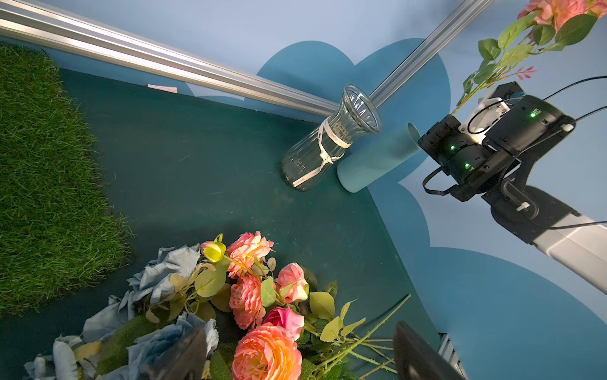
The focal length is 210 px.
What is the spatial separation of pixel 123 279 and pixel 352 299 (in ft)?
1.337

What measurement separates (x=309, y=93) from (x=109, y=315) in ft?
1.689

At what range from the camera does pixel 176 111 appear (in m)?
0.379

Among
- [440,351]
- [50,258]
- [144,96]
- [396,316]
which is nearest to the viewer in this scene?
[50,258]

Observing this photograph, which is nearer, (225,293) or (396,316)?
(225,293)

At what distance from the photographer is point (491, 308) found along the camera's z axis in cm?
56.3

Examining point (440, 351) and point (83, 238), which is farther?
point (440, 351)

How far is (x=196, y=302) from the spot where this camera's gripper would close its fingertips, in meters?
0.218

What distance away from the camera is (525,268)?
51.1 centimetres

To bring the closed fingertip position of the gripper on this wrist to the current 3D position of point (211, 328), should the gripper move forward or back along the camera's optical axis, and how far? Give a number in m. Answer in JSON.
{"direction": "forward", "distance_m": 0.081}

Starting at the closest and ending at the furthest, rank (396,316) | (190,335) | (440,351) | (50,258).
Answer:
(190,335) < (50,258) < (396,316) < (440,351)

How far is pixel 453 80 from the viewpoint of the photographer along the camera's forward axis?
22.10 inches

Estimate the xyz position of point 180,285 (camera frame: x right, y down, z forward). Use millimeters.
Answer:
(-130, 83, 233)

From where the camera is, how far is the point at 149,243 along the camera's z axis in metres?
0.281

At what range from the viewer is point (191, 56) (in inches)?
13.10

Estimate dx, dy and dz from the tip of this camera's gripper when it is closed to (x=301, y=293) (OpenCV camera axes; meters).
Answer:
(0.003, 0.080, 0.242)

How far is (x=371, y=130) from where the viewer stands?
0.355m

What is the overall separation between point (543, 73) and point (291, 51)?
544 mm

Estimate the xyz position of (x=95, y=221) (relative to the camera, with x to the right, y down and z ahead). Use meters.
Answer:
(-0.240, 0.017, 0.250)

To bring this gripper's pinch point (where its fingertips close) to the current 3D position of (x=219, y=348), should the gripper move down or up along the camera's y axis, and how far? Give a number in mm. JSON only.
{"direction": "down", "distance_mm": 117}

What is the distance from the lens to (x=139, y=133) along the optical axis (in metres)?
0.327

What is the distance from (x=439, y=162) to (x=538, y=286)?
0.411 m

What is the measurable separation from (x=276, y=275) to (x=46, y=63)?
416mm

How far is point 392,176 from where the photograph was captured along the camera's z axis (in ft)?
2.289

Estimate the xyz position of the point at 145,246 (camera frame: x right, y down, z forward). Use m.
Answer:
(-0.201, 0.050, 0.278)

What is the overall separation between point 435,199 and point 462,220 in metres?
0.083

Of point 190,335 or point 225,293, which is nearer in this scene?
point 190,335
